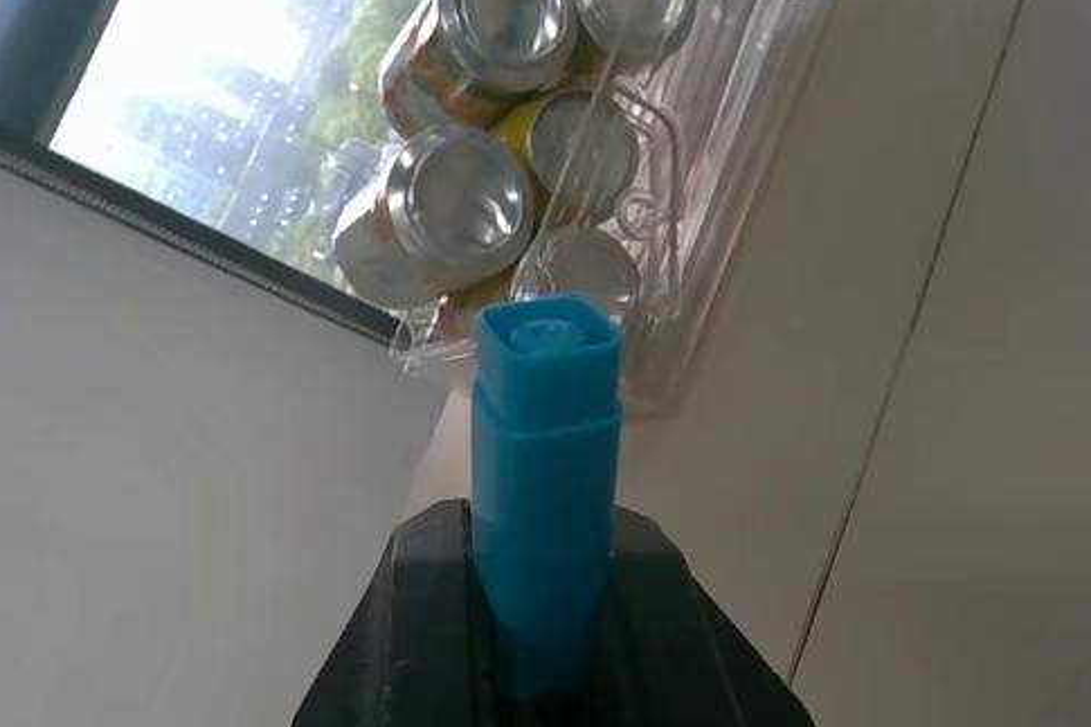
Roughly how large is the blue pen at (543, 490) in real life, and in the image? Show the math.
Actual span: about 3.3 cm
Edge pixels: (538, 696), (548, 296)
Span in pixels = sqrt((548 - 538)^2 + (696 - 296)^2) = 400 px
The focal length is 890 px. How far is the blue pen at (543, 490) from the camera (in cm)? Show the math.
Depth = focal length * actual span / span in pixels = 890 * 3.3 / 400 = 7.3 cm
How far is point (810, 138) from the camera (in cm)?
33.5
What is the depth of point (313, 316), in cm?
66.6
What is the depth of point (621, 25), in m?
0.34
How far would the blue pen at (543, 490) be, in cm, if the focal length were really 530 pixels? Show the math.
Depth = focal length * actual span / span in pixels = 530 * 3.3 / 400 = 4.4 cm
